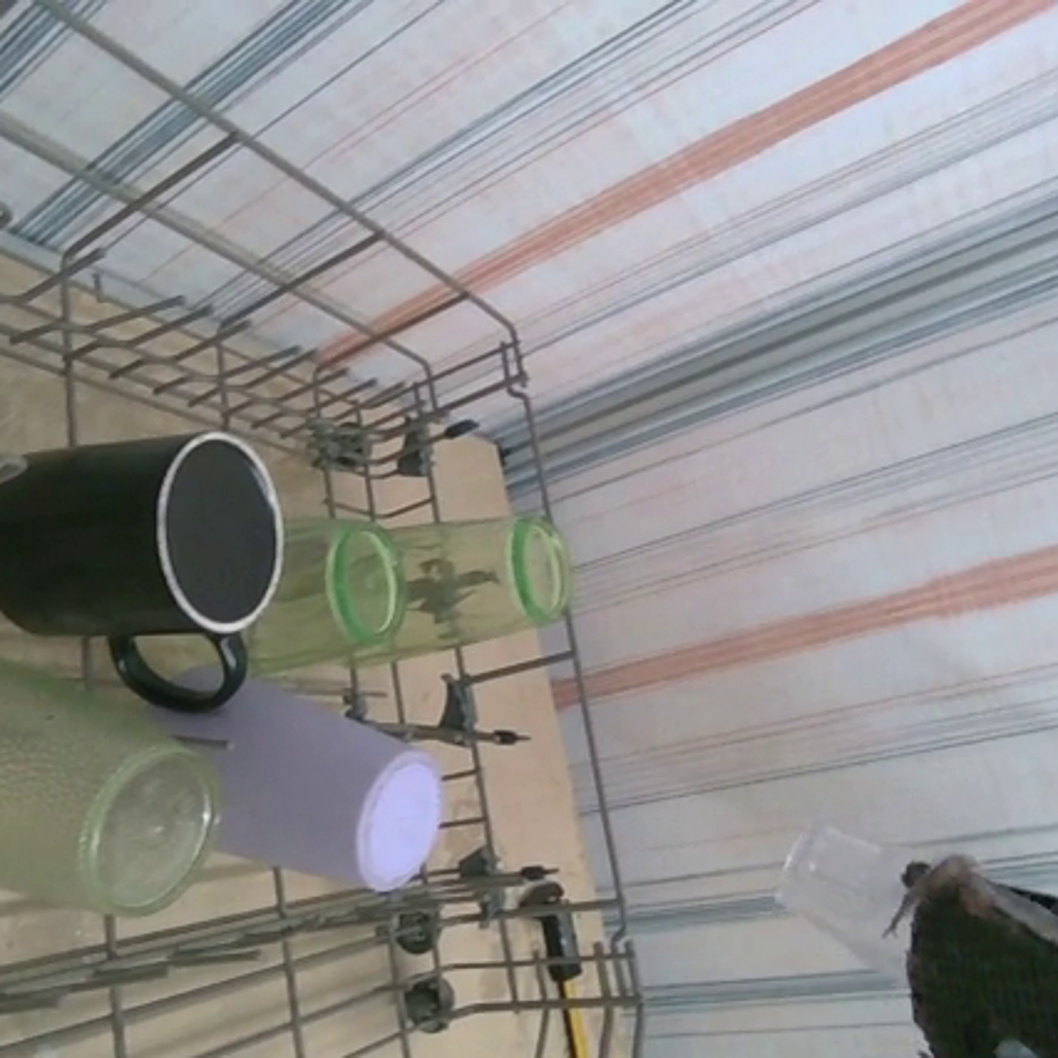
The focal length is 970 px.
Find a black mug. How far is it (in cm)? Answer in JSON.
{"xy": [132, 540], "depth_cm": 35.5}
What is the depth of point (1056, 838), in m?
0.745
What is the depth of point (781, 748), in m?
0.860
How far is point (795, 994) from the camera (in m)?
0.837
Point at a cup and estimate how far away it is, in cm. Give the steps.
Location: (1, 771)
Endpoints: (4, 886), (70, 680)
Apparent size = sqrt((70 - 4)^2 + (886 - 680)^2) = 216 px
True size: about 7.3 cm
Depth = focal length * true size / apparent size = 970 * 7.3 / 216 = 32.8 cm
